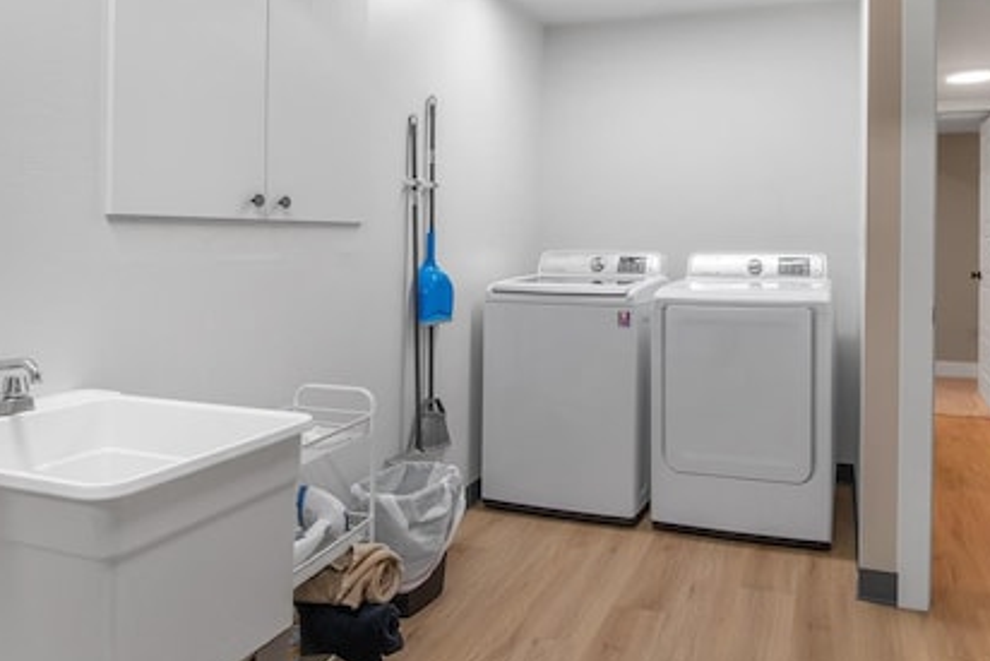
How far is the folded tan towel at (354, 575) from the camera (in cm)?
193.8
